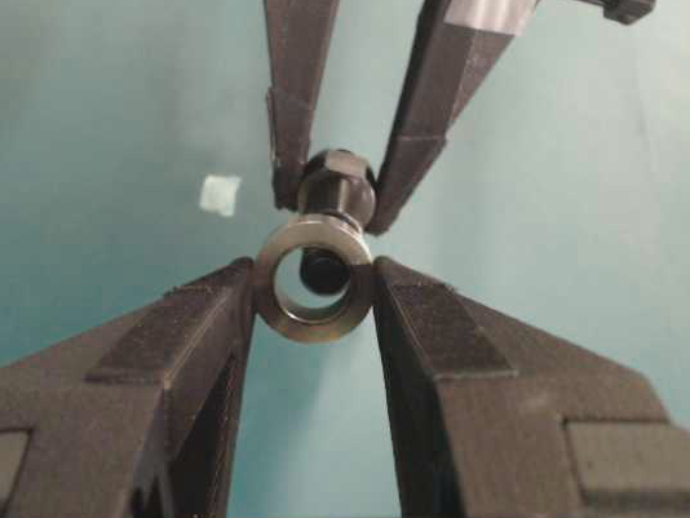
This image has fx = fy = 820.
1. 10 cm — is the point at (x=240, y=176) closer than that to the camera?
no
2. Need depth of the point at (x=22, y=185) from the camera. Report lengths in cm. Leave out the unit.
22.4
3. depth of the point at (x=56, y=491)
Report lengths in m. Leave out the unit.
0.067
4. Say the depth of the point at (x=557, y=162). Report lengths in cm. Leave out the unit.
30.1
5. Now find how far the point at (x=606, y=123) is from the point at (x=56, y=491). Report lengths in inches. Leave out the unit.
11.5
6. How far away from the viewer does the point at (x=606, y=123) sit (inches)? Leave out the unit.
12.7
